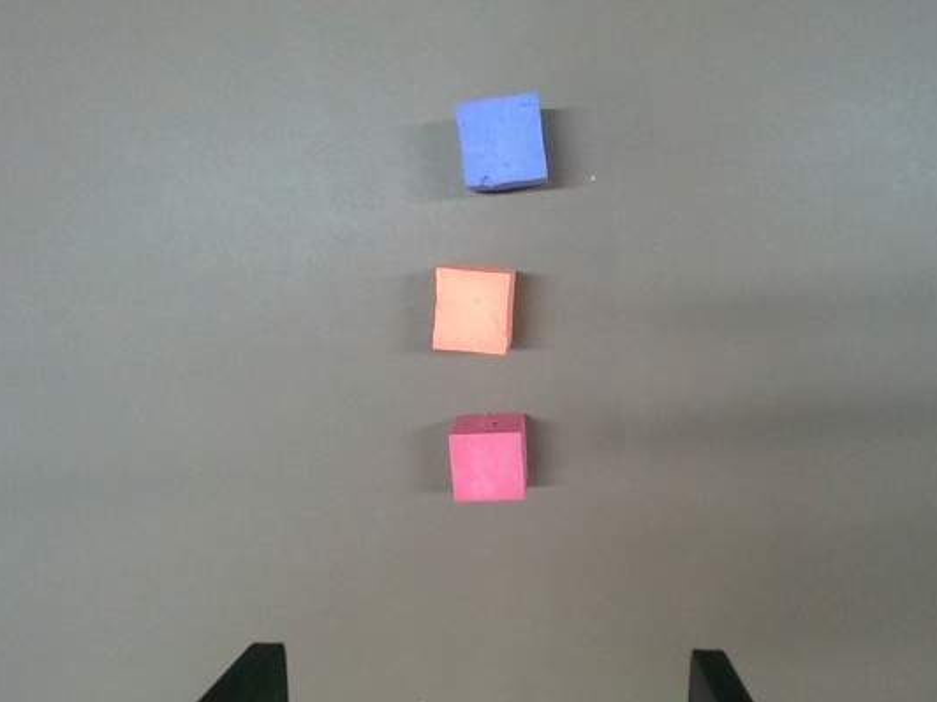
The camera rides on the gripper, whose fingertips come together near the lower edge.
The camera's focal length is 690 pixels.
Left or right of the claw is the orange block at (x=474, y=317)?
From what I can see, left.

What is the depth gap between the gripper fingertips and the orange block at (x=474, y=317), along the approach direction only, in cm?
Estimated 38.0 cm.

